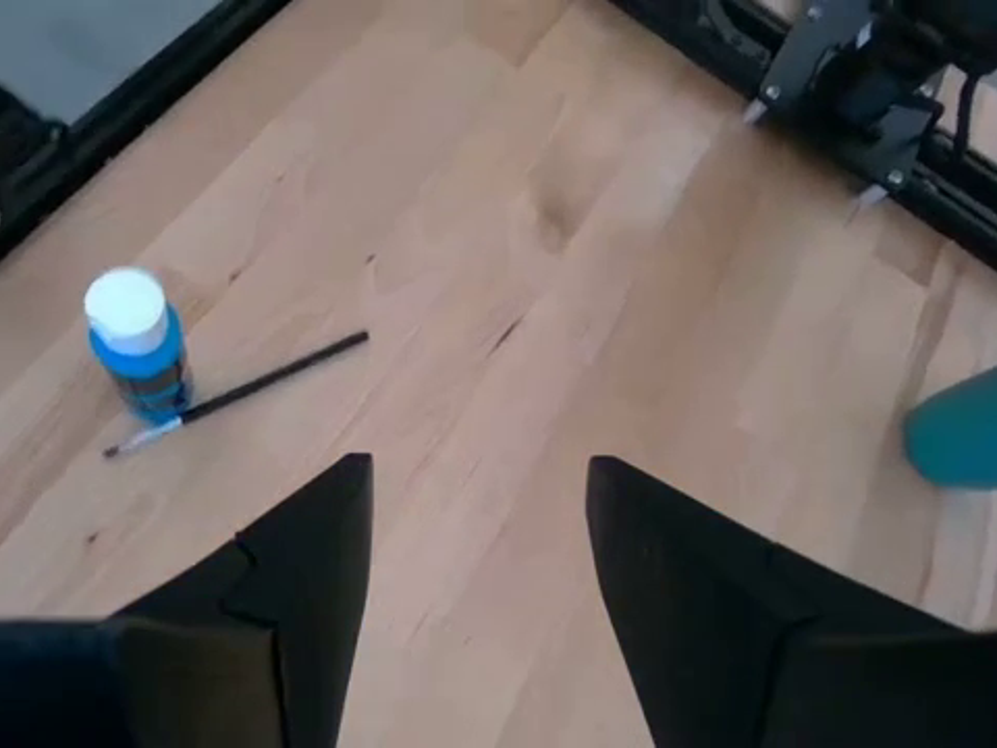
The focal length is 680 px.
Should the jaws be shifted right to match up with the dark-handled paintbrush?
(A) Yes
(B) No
(B)
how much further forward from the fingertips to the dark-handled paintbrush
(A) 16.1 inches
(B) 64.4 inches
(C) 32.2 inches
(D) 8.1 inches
(D)
